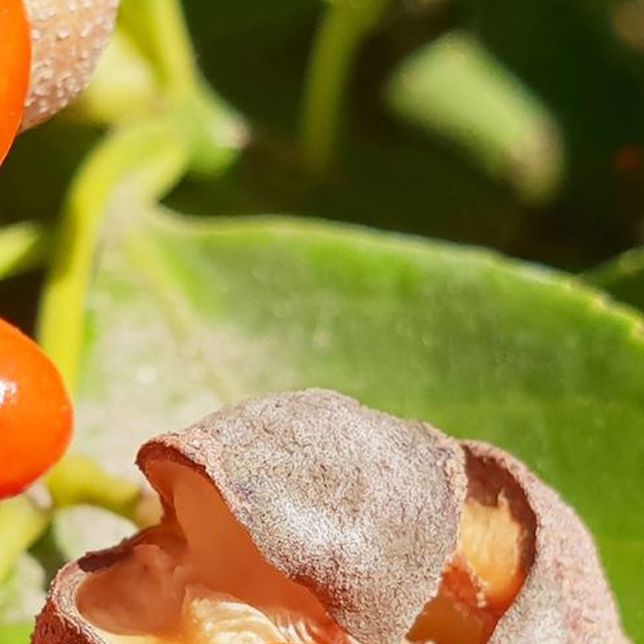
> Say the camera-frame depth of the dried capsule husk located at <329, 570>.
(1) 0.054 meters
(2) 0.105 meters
(1) 0.054 meters
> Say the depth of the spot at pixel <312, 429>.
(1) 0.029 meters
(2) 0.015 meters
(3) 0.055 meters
(3) 0.055 meters
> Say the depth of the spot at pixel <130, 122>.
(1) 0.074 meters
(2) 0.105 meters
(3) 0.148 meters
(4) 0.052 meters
(1) 0.074 meters
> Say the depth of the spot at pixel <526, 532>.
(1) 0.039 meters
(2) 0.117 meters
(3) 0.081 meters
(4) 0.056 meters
(4) 0.056 meters
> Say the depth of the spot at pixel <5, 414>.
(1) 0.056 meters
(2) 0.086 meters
(1) 0.056 meters
